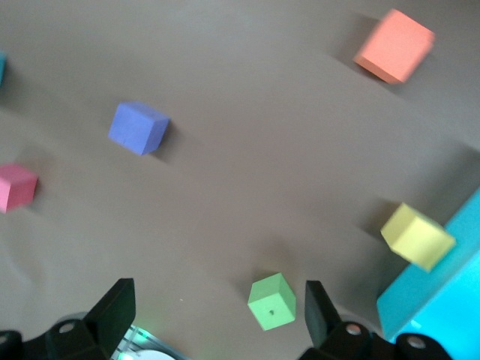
Question: Would the right arm have the shorter reach to the blue block at (139, 127), if arms stood at the photo's left and right edges?
1. no
2. yes
Answer: 1.

Question: If your gaze crosses the photo side to side and lands on the cube at (17, 180) later than the blue block at (139, 127), which edge is it heading toward, right or left?
1. left
2. right
Answer: 1.

